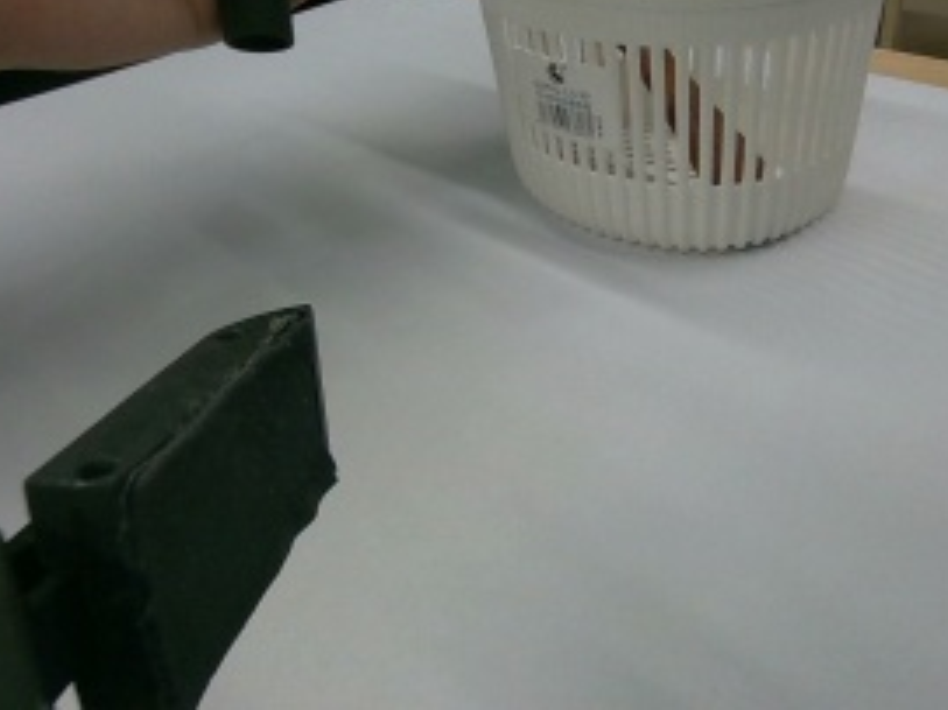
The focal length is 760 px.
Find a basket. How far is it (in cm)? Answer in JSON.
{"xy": [680, 85], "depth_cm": 25.0}
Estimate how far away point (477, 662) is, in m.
0.169
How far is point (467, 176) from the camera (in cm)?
35.8
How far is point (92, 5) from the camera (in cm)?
24.6
